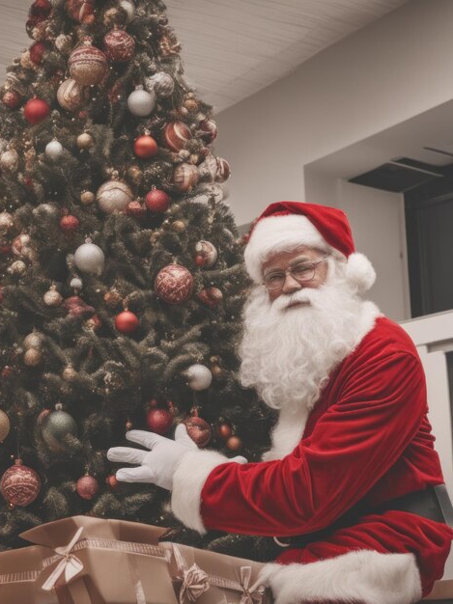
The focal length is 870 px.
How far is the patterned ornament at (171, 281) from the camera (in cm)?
229.1
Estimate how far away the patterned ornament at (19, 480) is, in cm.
221.9
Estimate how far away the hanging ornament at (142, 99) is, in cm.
244.3
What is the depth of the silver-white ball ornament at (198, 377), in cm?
229.1
